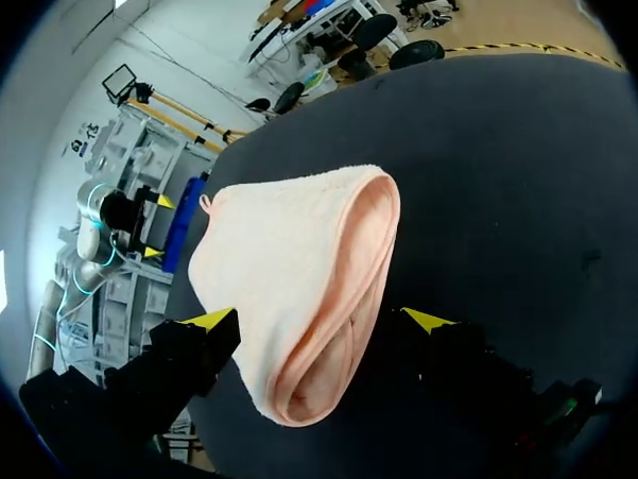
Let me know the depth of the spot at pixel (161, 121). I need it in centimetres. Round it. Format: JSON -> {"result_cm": 131}
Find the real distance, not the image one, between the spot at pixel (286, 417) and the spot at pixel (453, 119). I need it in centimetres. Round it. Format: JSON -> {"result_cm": 25}
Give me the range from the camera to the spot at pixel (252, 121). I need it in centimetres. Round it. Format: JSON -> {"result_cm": 205}
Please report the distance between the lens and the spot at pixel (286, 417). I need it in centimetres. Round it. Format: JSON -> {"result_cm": 11}
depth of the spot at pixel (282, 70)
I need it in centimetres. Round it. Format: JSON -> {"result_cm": 199}
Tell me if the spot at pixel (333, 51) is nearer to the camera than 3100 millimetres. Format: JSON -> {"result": true}
